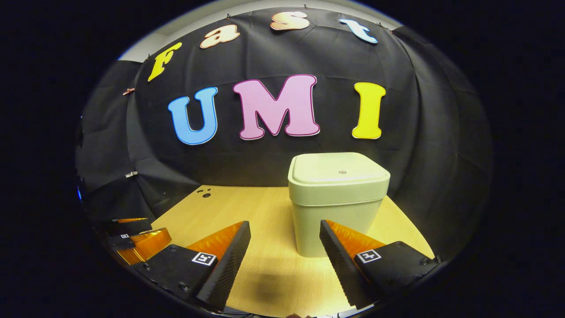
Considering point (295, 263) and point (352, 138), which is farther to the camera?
point (352, 138)

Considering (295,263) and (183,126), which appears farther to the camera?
(183,126)

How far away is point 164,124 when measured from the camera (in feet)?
1.903

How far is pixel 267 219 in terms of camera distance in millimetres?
530

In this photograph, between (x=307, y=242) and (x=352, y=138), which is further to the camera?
(x=352, y=138)

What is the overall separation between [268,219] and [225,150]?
42.1 cm

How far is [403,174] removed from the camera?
0.618 m

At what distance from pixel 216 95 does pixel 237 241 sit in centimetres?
66.1

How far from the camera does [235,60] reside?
0.441m

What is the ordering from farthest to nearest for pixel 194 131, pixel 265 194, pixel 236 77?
pixel 265 194
pixel 194 131
pixel 236 77

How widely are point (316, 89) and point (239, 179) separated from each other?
0.663 meters

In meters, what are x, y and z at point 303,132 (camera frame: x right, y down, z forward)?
(0.090, -0.148, 0.581)

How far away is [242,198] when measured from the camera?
70.5cm

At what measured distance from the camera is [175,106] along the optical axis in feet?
1.689

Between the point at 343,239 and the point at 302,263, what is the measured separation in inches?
12.77

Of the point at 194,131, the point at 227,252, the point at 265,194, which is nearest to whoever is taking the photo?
the point at 227,252

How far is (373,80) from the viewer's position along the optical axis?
42.0cm

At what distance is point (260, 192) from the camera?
2.497 ft

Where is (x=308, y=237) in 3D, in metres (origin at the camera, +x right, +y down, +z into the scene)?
(0.058, 0.187, 0.273)

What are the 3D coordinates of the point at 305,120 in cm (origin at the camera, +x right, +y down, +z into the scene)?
(9.5, -20.2, 55.3)

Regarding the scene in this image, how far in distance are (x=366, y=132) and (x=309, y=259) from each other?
0.609 m

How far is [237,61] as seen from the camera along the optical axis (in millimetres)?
445

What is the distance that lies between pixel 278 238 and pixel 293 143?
17.20 inches
